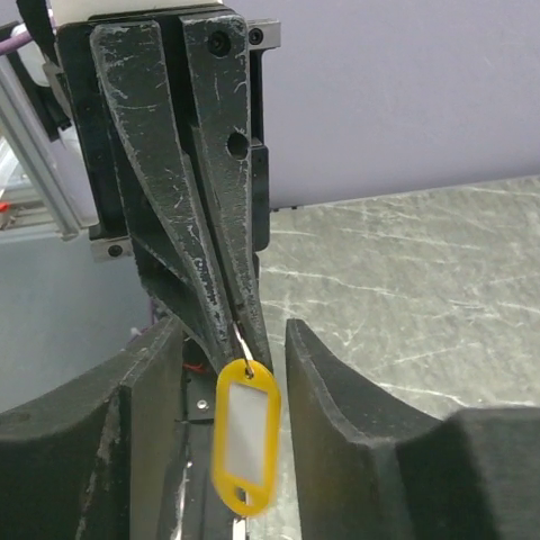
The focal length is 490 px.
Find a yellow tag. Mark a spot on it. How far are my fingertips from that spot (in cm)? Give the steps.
Where the fingertips would meet: at (230, 329), depth ≈ 14.9 cm
Yellow tag: at (249, 394), depth ≈ 14.6 cm
Forward = object depth - fingertip depth = 14.6 - 14.9 = -0.3 cm
Right of the fingertips ≈ 0.6 cm
Down from the fingertips ≈ 1.9 cm
Total distance = √(forward² + right² + down²) = √((-0.3)² + 0.6² + 1.9²) = 2.0 cm
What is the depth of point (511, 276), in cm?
60.7
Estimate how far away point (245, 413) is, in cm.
14.7
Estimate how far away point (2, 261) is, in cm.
79.7
